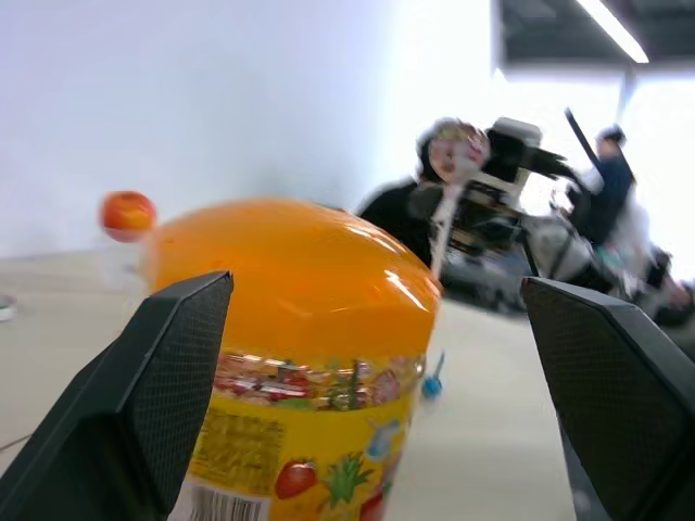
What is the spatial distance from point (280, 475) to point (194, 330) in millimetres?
95

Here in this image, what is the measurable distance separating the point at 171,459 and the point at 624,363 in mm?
74

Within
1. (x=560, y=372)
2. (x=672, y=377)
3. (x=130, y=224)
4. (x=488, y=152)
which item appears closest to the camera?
(x=672, y=377)

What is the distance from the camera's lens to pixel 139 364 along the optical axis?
60 millimetres

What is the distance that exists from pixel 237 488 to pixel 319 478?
0.03 metres

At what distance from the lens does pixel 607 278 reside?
43.6 centimetres

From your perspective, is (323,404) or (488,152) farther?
(488,152)

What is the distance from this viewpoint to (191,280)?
88mm

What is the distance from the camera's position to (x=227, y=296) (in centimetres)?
9.9

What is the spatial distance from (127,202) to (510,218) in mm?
498

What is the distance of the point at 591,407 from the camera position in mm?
72

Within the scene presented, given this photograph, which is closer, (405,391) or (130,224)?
(405,391)

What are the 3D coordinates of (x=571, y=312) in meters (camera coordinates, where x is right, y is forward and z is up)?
(0.042, 0.080, -0.009)

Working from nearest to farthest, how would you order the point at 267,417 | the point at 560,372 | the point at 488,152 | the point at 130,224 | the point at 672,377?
the point at 672,377 → the point at 560,372 → the point at 267,417 → the point at 488,152 → the point at 130,224

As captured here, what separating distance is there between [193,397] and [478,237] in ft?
1.02

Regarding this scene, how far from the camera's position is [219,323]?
0.09 meters

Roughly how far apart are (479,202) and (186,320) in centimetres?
31.1

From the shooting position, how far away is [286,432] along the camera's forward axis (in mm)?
146

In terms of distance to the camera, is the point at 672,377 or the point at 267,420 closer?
the point at 672,377

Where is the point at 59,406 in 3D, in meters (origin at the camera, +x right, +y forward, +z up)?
(-0.041, 0.060, -0.021)

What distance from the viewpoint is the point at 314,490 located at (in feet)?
0.50

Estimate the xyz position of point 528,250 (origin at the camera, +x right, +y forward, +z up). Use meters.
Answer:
(0.173, 0.410, 0.012)

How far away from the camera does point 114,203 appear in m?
0.58
